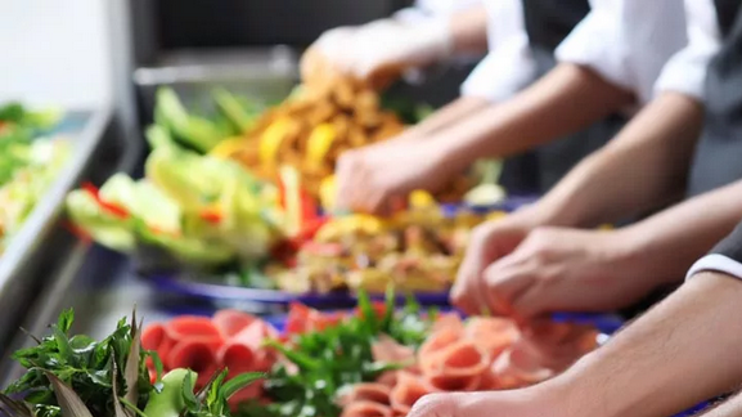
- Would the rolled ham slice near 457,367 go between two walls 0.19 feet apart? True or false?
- true
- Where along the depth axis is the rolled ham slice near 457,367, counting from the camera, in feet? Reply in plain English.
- Along the camera's viewing axis, the rolled ham slice near 457,367 is 6.0 feet out.
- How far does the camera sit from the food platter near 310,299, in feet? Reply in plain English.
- The food platter near 310,299 is at a depth of 6.9 feet.
